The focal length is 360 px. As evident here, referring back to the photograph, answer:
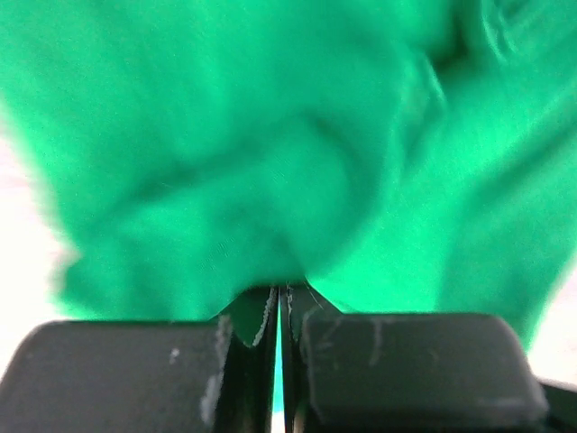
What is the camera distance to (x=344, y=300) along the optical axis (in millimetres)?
169

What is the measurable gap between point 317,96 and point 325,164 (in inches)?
0.95

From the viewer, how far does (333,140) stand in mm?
124

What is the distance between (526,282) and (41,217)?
223 millimetres

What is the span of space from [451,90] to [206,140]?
0.09 meters

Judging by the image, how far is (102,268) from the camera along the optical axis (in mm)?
140

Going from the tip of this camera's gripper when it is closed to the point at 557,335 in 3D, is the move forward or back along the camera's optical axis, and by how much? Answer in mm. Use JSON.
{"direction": "forward", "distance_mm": 78}

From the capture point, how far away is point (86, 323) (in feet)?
0.11

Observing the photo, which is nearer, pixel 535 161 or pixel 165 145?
pixel 165 145

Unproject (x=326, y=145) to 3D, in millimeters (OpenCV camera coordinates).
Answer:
(13, -26, 125)

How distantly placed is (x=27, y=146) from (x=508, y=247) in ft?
0.66

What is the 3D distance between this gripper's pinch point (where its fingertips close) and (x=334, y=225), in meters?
0.03

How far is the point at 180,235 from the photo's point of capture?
5.30 inches

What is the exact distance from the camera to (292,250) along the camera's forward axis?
0.473ft

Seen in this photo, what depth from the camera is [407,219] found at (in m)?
0.15

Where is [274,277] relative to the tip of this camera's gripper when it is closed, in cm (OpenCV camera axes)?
(-0.2, 0.1, -3.1)

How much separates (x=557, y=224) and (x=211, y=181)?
15.7 cm

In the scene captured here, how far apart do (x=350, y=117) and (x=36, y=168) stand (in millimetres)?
107

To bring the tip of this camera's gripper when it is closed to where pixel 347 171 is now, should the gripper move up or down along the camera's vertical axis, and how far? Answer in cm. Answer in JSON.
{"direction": "up", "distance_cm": 3.5}

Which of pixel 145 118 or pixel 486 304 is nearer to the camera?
pixel 145 118

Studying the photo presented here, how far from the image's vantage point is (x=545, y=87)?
0.12 metres

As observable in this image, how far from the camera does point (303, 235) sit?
141 mm

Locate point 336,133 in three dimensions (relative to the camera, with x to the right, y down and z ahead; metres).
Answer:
(0.016, -0.029, 0.122)

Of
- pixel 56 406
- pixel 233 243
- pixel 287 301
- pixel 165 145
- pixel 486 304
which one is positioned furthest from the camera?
pixel 486 304

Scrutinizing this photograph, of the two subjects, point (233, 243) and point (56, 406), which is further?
point (233, 243)

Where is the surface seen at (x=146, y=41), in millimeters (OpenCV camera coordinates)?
(-41, -50, 100)

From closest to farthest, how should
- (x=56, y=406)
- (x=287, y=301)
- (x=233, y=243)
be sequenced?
(x=56, y=406) → (x=287, y=301) → (x=233, y=243)
